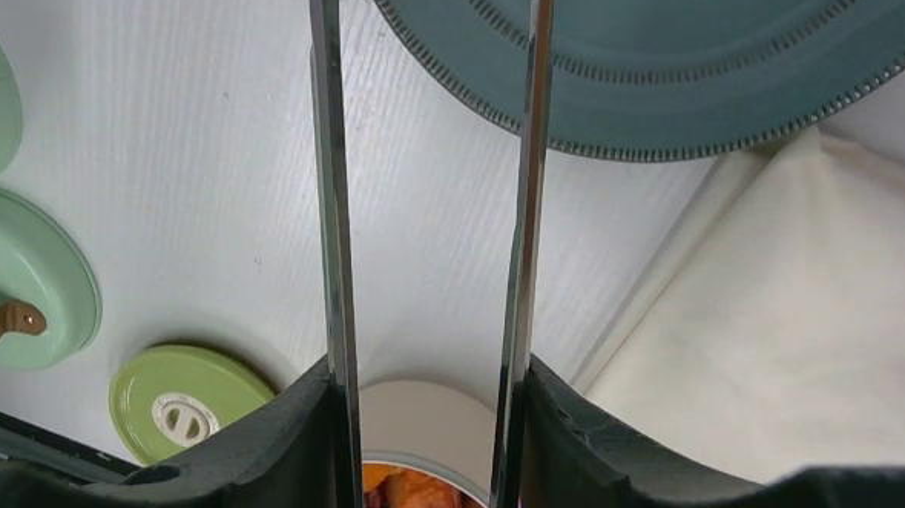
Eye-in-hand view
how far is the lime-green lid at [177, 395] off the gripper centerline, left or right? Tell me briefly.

14.7 cm to the left or so.

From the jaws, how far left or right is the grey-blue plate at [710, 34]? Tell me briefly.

From here, 9.7 cm to the right.

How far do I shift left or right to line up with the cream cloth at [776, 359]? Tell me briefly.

Probably 14.8 cm to the right.

